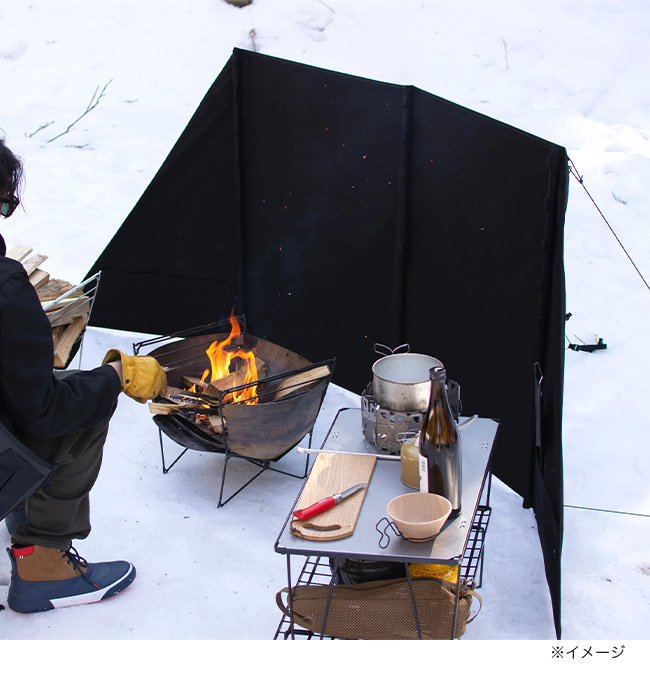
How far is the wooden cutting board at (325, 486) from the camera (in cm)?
259.0
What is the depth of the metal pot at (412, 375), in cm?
288.7
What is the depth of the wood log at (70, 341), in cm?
464.5
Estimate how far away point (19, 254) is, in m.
4.734
